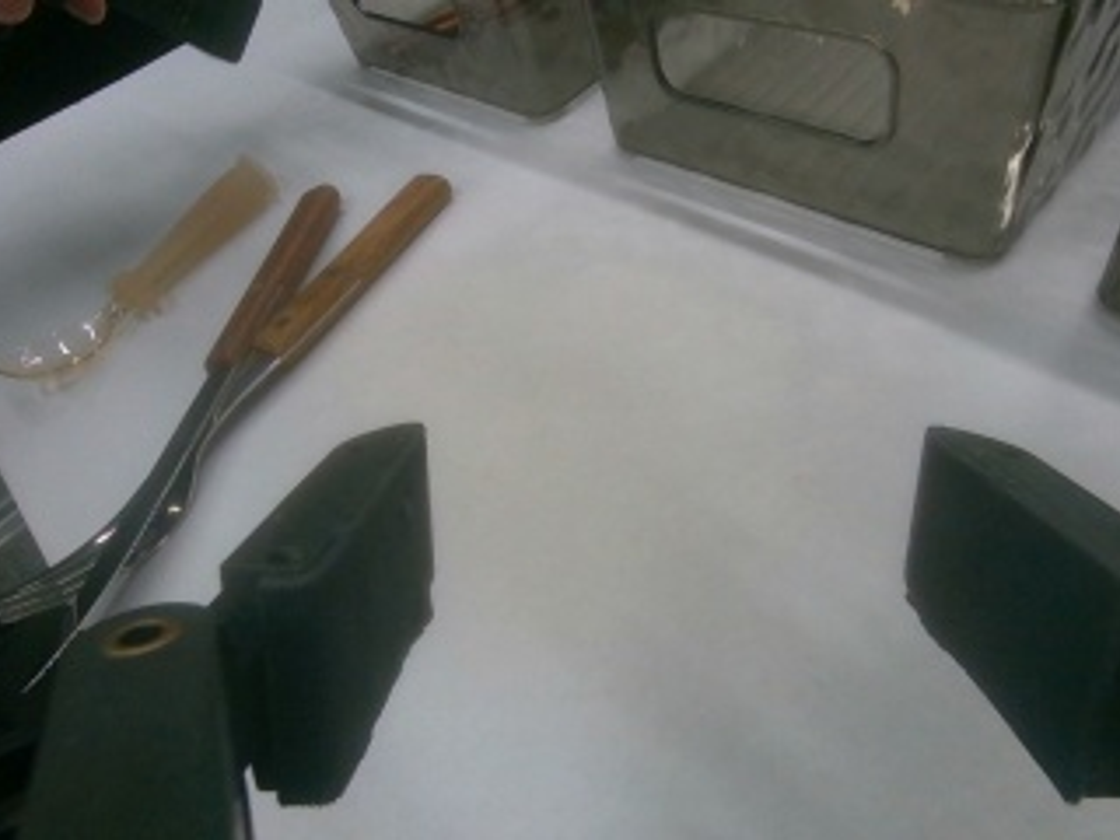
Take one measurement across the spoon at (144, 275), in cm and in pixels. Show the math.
Physical size ≈ 12.4 cm
Edge pixels: (19, 376), (267, 177)
Apparent size = √((267 - 19)² + (376 - 177)²) = 318 px
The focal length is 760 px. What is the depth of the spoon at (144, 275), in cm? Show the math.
Depth = focal length × physical size / apparent size = 760 × 12.4 / 318 = 29.6 cm
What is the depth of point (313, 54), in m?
0.410
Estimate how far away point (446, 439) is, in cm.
22.4
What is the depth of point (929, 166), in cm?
20.5
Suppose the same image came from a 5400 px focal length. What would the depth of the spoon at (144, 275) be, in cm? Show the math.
Depth = focal length × physical size / apparent size = 5400 × 12.4 / 318 = 210.6 cm
